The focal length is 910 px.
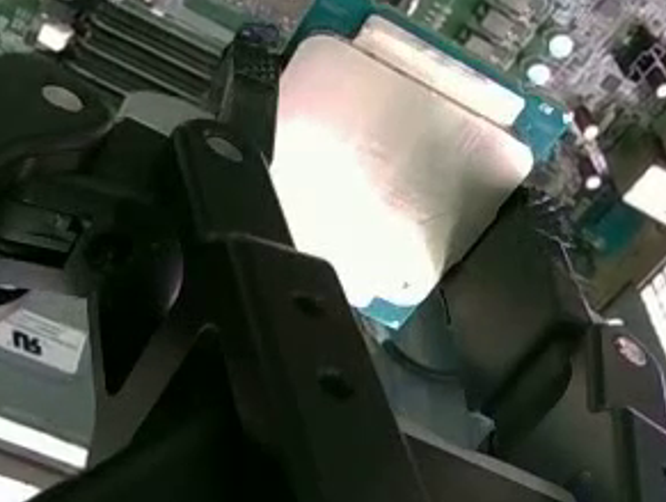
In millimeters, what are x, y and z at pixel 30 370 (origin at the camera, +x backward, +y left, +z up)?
(-241, 80, -32)

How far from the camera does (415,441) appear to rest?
88 millimetres

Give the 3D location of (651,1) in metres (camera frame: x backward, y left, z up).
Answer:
(-0.306, -0.108, 0.084)

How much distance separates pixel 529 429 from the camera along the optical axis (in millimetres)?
121

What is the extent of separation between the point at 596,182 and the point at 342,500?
28.9 cm

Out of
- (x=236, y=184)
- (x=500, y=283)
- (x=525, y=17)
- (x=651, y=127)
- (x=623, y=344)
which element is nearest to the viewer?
(x=236, y=184)

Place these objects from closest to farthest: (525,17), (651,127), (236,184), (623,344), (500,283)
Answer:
(236,184) → (623,344) → (500,283) → (525,17) → (651,127)

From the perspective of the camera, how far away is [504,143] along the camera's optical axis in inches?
5.69

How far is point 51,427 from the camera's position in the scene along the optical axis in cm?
21.8

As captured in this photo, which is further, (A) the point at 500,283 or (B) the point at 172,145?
(A) the point at 500,283

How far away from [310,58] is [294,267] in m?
0.06

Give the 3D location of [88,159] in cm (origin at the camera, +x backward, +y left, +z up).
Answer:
(-10.2, 2.8, 1.0)

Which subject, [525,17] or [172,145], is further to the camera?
[525,17]

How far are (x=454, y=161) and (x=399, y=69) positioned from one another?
1.8 centimetres

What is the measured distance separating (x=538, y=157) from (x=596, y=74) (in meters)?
0.19

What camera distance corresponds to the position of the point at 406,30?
0.14 meters

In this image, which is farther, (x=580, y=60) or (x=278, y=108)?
(x=580, y=60)

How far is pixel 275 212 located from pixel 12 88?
0.03 metres

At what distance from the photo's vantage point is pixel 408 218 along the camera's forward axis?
0.502ft

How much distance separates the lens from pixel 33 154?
9.3 cm

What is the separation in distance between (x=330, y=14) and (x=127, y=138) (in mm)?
41

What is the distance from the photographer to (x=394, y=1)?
0.30 m

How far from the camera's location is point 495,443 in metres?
0.13
